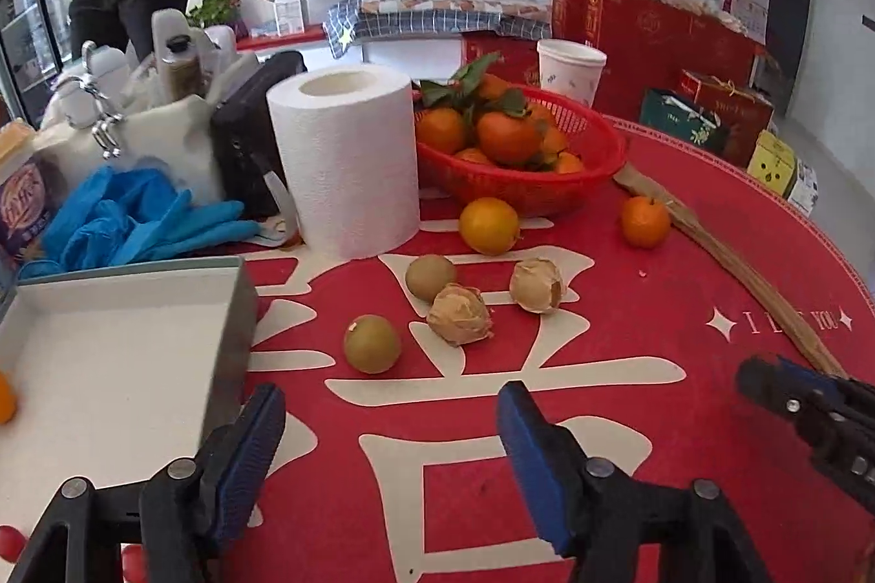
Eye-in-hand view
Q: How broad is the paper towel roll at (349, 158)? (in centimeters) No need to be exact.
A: 7 cm
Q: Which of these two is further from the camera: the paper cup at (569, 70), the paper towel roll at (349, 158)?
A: the paper cup
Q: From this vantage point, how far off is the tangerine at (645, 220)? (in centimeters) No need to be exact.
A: 22 cm
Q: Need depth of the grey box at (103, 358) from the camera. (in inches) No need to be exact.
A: 8 in
